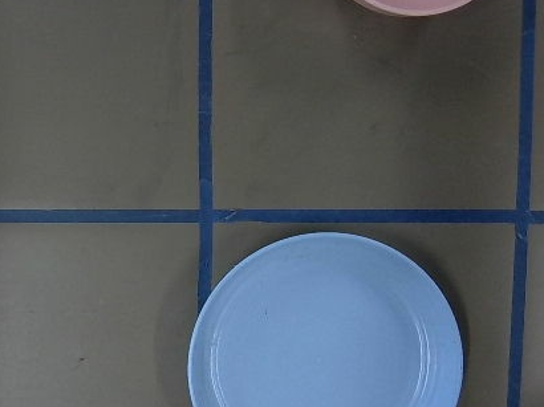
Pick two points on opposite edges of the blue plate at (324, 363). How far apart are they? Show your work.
True size ≈ 20.2 cm
Edge pixels: (189, 367), (462, 367)
Apparent size = 462 - 189 = 273 px
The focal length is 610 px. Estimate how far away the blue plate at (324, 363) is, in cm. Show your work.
Distance = focal length · true size / apparent size = 610 · 20.2 / 273 = 45.1 cm
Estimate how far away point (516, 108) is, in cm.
46.1
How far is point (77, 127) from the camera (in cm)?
46.1
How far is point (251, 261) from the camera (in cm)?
45.1
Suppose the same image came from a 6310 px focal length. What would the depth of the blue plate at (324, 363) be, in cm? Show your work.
Distance = focal length · true size / apparent size = 6310 · 20.2 / 273 = 466.9 cm
